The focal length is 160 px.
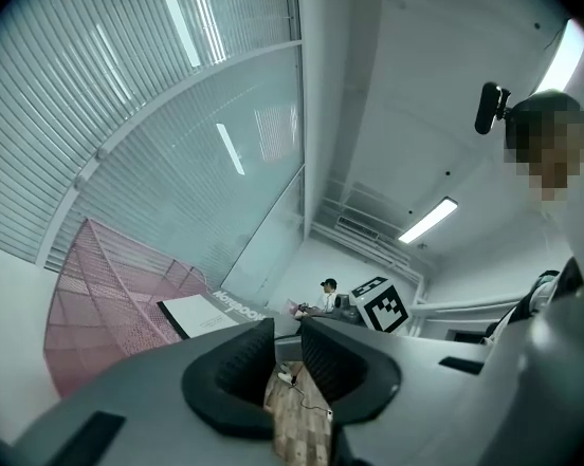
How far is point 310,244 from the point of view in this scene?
11.269 ft

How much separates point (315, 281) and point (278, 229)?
1759mm

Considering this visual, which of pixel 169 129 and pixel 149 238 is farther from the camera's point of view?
pixel 149 238

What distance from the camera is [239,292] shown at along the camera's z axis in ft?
4.99

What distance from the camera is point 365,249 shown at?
3047 mm

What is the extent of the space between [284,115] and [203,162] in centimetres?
69.2

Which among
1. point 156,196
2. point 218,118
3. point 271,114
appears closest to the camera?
point 156,196

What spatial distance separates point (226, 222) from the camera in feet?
3.06

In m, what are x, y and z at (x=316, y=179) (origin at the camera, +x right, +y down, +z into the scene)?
(0.361, -0.779, 2.234)

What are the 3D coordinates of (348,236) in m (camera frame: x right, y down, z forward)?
(1.141, 0.061, 3.135)

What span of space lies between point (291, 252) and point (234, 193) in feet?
6.72

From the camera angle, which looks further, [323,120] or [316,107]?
[323,120]

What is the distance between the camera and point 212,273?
990mm

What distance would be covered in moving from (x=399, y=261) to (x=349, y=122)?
2.65 metres

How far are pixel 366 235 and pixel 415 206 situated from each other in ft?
3.31

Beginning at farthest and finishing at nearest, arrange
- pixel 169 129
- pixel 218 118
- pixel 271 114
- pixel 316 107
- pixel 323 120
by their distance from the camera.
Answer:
1. pixel 323 120
2. pixel 316 107
3. pixel 271 114
4. pixel 218 118
5. pixel 169 129

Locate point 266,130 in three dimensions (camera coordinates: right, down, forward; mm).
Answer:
(-153, -631, 877)

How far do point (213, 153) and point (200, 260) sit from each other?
0.59 m

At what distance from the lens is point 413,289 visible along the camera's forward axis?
9.473 ft

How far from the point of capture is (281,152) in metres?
1.16

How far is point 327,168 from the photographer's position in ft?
8.29

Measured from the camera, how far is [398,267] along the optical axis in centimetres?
286.5

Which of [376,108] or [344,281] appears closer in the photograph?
[376,108]
